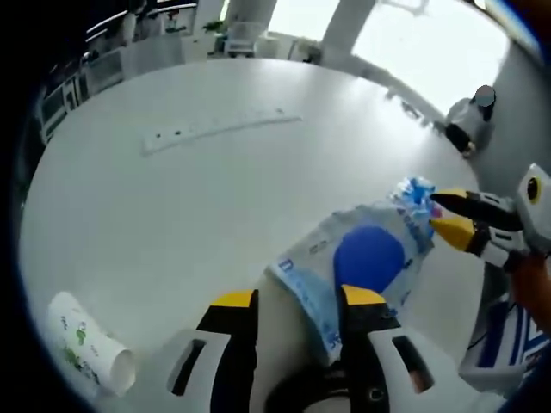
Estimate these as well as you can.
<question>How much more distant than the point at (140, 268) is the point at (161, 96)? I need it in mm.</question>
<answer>About 156 millimeters</answer>
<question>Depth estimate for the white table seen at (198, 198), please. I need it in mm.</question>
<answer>About 180 millimeters</answer>
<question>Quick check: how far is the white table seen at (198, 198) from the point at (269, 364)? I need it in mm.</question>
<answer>About 179 millimeters</answer>
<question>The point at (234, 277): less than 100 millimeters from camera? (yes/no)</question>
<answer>No</answer>
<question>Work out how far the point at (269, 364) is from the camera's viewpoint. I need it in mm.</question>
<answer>About 114 millimeters</answer>
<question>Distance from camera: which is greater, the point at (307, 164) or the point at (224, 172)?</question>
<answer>The point at (307, 164)</answer>
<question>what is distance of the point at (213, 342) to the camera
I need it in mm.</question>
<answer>About 55 millimeters</answer>
